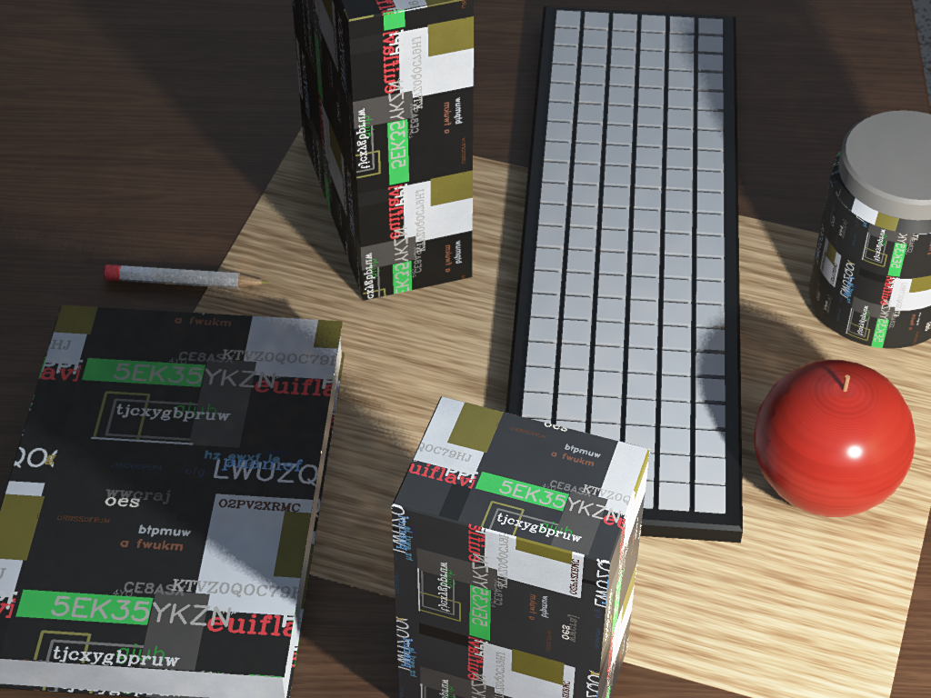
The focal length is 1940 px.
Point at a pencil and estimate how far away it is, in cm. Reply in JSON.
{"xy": [179, 276], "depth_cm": 114.9}
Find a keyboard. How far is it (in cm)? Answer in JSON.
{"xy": [637, 254], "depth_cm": 115.0}
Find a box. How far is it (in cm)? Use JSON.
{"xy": [515, 557], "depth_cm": 84.1}
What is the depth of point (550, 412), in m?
1.067
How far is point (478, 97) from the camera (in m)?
1.273
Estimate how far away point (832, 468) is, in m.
0.989
